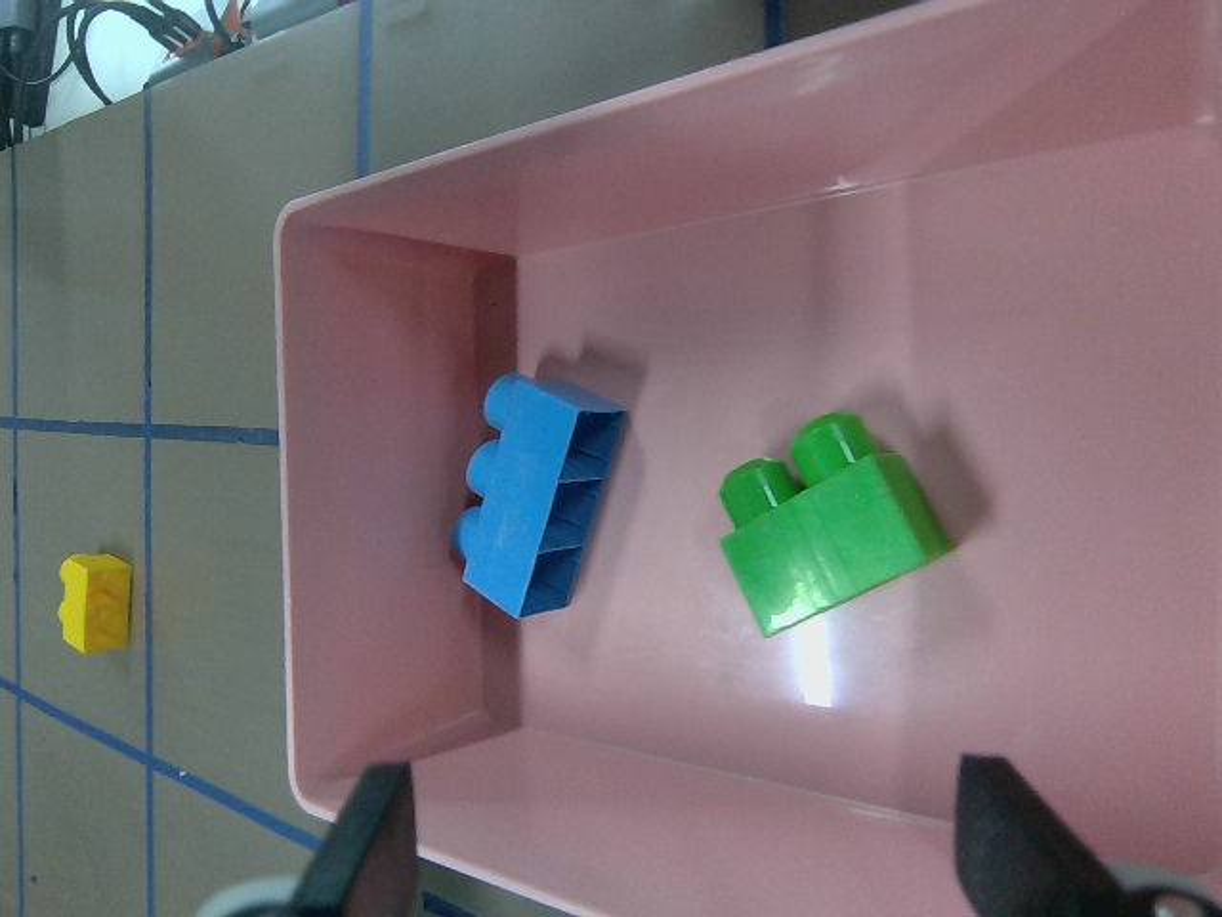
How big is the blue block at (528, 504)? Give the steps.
Actual span ≈ 10.1 cm
Edges: (499, 605), (563, 383)
Span in pixels = √((563 - 499)² + (605 - 383)²) = 231 px
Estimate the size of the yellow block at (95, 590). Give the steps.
Actual span ≈ 7.0 cm
Edges: (95, 554), (95, 650)
Span in pixels = 650 - 554 = 96 px
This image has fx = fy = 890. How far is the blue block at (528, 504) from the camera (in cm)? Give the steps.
Depth = focal length × actual span / span in pixels = 890 × 10.1 / 231 = 38.9 cm
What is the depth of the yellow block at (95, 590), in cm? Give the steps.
Depth = focal length × actual span / span in pixels = 890 × 7.0 / 96 = 64.9 cm
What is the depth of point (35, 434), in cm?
74.8
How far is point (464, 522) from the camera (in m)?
0.403
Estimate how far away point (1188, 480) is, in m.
0.261
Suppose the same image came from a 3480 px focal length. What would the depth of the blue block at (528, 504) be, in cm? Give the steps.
Depth = focal length × actual span / span in pixels = 3480 × 10.1 / 231 = 152.2 cm
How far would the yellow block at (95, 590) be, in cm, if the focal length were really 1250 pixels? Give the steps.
Depth = focal length × actual span / span in pixels = 1250 × 7.0 / 96 = 91.1 cm
